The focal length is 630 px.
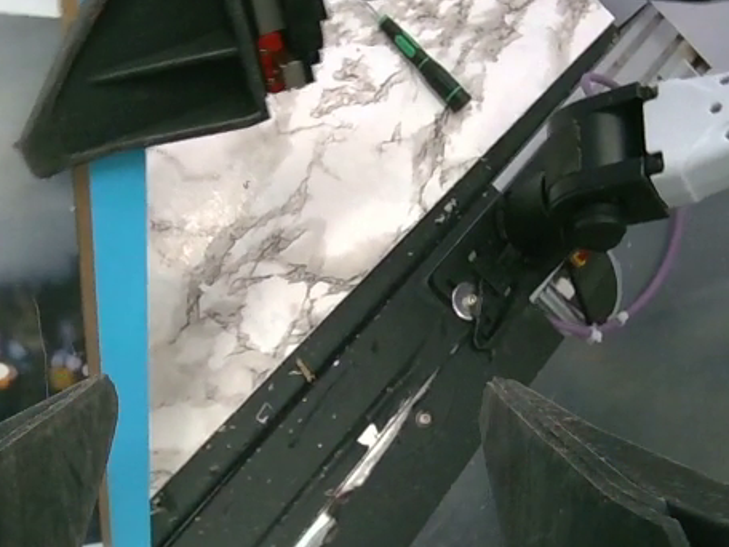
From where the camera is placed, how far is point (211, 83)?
201 millimetres

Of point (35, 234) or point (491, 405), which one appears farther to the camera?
point (35, 234)

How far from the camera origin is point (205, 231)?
428mm

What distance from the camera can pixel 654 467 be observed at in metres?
0.091

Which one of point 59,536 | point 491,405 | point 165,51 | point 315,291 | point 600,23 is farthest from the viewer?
point 600,23

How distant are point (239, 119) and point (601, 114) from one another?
0.925 feet

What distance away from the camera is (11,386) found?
0.762 ft

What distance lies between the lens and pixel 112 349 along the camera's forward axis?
9.50 inches

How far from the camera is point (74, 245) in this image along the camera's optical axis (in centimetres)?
22.1

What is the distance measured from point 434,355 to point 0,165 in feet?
1.076

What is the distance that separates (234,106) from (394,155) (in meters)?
0.306

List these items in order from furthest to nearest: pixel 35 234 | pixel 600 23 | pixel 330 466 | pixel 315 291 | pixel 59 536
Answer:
pixel 600 23, pixel 315 291, pixel 330 466, pixel 35 234, pixel 59 536

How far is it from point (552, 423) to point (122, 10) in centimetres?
16.1

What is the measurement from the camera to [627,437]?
0.505 m

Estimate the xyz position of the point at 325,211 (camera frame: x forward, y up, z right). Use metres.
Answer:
(0.466, 0.045, -0.029)

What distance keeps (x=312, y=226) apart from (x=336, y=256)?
2.8 cm

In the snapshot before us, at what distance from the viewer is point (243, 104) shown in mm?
206

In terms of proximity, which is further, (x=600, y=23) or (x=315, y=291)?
(x=600, y=23)

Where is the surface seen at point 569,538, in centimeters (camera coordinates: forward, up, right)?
(9.6, -4.1, 3.2)

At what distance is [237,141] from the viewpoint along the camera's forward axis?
45.6 cm

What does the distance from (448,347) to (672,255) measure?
24.8 centimetres

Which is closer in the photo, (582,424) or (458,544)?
(582,424)

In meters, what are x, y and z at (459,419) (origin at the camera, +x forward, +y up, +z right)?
(0.455, -0.107, 0.069)
